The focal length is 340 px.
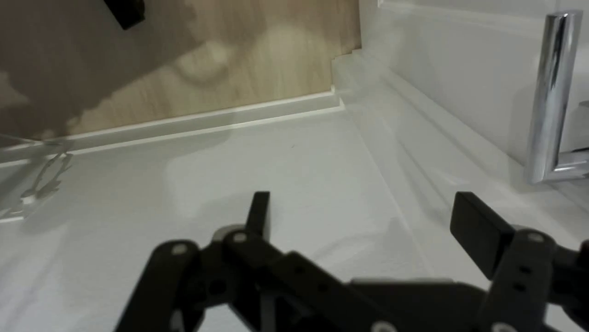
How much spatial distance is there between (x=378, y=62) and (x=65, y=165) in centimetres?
99.8

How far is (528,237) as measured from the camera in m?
0.116

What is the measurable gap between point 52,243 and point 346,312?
30.03 inches

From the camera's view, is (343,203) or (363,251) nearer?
(363,251)

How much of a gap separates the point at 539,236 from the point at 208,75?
118.0 centimetres

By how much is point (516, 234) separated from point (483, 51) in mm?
369

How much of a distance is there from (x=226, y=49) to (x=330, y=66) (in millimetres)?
359

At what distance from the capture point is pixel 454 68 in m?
0.492

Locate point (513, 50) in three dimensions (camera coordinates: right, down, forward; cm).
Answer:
(22.6, -12.3, 35.4)

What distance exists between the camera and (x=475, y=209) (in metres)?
0.139

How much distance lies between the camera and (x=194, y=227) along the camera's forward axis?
62.6cm

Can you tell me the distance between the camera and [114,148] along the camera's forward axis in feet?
3.741

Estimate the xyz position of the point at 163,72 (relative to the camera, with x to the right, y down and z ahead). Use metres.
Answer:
(-0.462, -0.326, 1.162)

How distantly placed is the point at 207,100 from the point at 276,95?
0.247 meters

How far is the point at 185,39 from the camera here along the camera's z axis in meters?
1.118

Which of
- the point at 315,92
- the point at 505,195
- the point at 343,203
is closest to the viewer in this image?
the point at 505,195

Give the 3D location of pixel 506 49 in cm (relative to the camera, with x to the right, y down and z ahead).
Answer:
(22.7, -12.8, 36.7)

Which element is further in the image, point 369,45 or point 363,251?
point 369,45

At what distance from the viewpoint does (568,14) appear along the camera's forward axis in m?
0.192

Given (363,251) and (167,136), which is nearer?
(363,251)

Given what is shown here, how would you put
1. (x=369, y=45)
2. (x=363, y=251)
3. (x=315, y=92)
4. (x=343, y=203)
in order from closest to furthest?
1. (x=363, y=251)
2. (x=343, y=203)
3. (x=369, y=45)
4. (x=315, y=92)

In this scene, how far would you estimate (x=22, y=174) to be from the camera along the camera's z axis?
1.037m

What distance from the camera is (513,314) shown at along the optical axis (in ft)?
0.242
